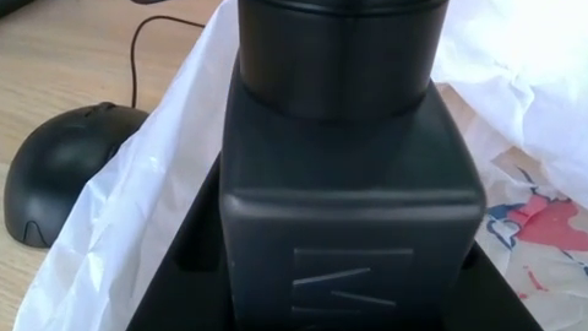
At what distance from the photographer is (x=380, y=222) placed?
0.06m

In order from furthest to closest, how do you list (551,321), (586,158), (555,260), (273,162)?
(586,158) → (555,260) → (551,321) → (273,162)

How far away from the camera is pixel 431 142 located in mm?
62

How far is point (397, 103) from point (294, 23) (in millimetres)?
21

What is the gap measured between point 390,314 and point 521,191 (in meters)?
0.17

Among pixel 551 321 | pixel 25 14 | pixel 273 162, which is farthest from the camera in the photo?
pixel 25 14

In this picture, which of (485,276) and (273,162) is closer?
(273,162)

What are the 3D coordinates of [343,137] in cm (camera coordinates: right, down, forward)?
(0.8, -0.4, 6.3)

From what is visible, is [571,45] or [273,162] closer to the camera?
[273,162]

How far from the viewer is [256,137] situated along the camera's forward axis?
0.06 meters

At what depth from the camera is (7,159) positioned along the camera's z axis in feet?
0.69

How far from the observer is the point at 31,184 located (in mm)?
169

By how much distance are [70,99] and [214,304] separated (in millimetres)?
239

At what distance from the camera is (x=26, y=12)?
0.36m

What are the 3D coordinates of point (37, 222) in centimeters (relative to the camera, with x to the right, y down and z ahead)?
(-10.9, 2.4, 16.6)

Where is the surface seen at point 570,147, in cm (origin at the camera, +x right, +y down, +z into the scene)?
(13.6, -0.9, 20.2)

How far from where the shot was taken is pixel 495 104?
0.702ft

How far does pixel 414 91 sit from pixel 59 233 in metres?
0.16

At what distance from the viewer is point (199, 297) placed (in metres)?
0.07

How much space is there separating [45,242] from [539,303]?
202mm

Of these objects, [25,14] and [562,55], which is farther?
[25,14]

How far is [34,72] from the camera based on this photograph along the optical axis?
0.28 meters
